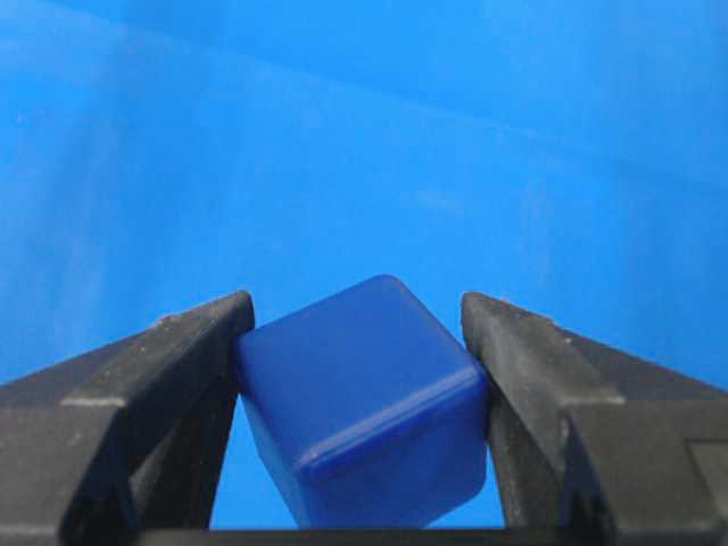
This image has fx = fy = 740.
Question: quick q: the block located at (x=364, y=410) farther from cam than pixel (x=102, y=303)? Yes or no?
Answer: no

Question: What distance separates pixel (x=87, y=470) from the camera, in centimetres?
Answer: 7.8

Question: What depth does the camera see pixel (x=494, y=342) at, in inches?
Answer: 5.4

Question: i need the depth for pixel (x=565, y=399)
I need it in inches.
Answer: 3.9

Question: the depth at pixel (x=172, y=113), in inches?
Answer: 16.1

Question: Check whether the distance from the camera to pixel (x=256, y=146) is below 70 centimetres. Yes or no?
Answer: yes

